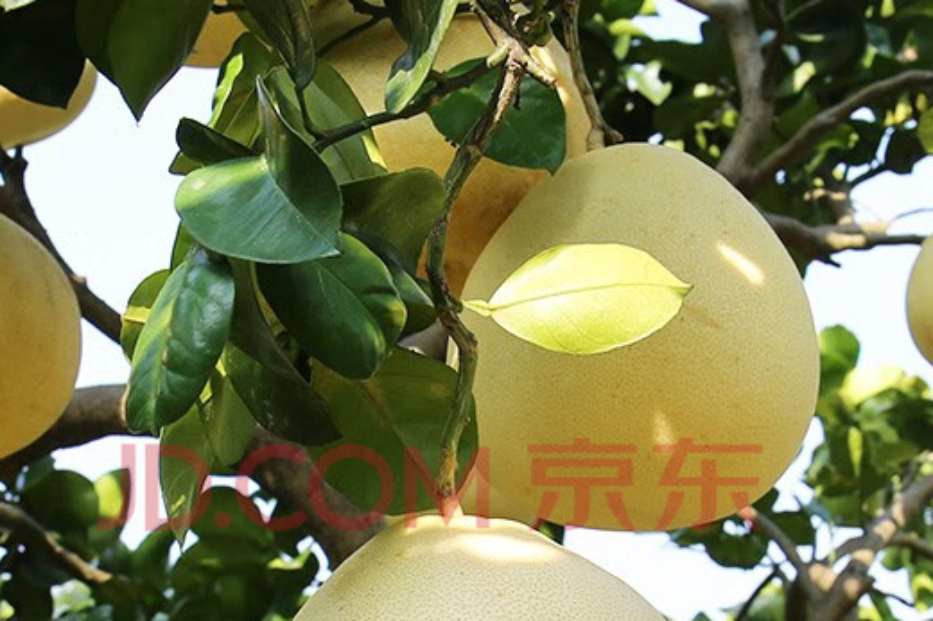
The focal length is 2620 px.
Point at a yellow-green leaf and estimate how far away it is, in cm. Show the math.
Pixel: (585, 298)
Endpoints: (467, 307), (689, 289)
Apparent size = √((689 − 467)² + (307 − 289)²) = 223 px
Real size ≈ 8.1 cm
Depth = focal length × real size ÷ apparent size = 2620 × 8.1 ÷ 223 = 95.2 cm
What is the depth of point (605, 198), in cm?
110.5
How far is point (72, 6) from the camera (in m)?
1.214
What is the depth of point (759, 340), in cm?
110.3
